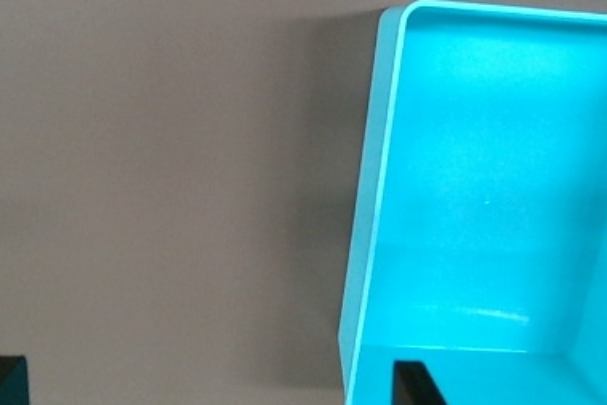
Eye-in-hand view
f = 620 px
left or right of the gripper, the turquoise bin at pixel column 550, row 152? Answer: Right
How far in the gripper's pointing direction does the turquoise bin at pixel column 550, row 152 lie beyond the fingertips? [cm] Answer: 35.5 cm
